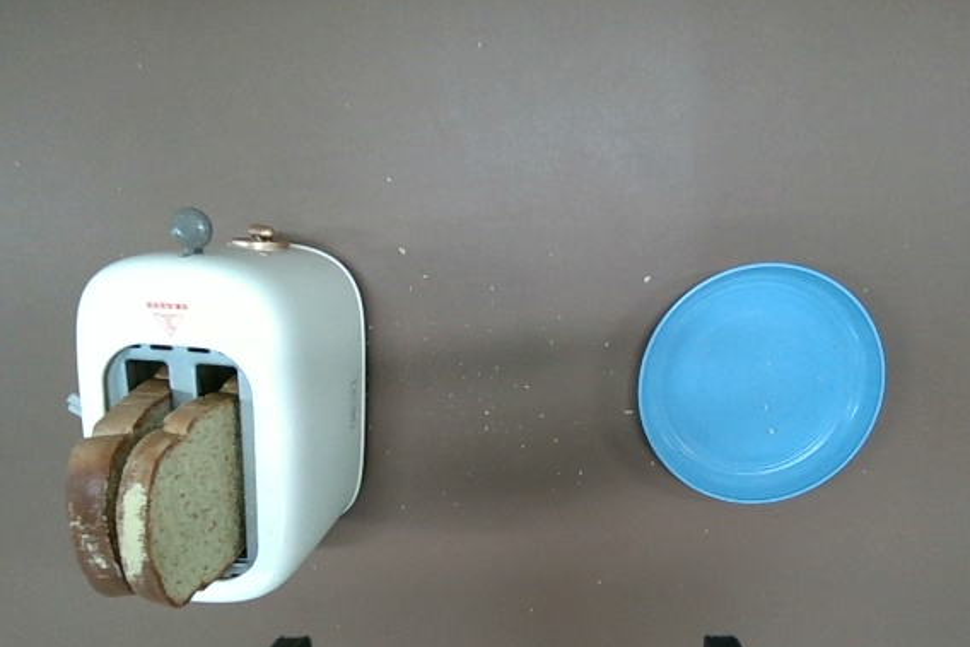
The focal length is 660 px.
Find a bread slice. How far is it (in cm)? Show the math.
Position in the image: (96, 460)
Endpoints: (88, 579), (127, 397)
Size in pixels = sqrt((127 - 88)**2 + (579 - 397)**2) = 186 px
Real size ~ 10.1 cm
Distance from the camera = focal length * real size / size in pixels = 660 * 10.1 / 186 = 35.8 cm
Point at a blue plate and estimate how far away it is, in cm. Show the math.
Position in the image: (760, 383)
Endpoints: (639, 383), (883, 383)
Size in pixels = 883 - 639 = 244 px
Real size ~ 19.8 cm
Distance from the camera = focal length * real size / size in pixels = 660 * 19.8 / 244 = 53.6 cm
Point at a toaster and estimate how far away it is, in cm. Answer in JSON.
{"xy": [263, 308], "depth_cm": 38.5}
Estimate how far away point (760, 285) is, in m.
0.521
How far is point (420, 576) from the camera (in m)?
0.601
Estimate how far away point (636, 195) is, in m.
0.516
